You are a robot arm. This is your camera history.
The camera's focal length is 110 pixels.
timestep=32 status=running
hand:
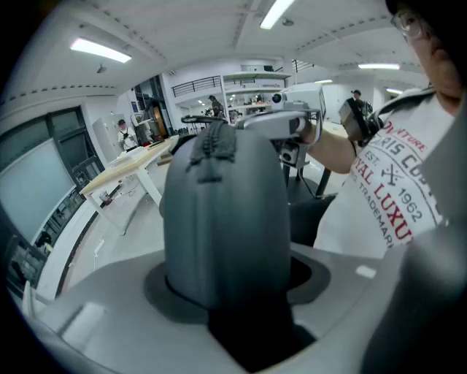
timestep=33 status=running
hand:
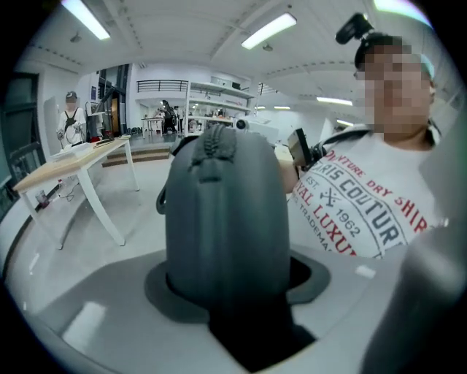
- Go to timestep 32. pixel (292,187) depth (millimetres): 1038
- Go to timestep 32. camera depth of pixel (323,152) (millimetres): 207
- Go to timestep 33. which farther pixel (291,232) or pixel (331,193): pixel (291,232)
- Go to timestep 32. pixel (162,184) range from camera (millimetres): 1664
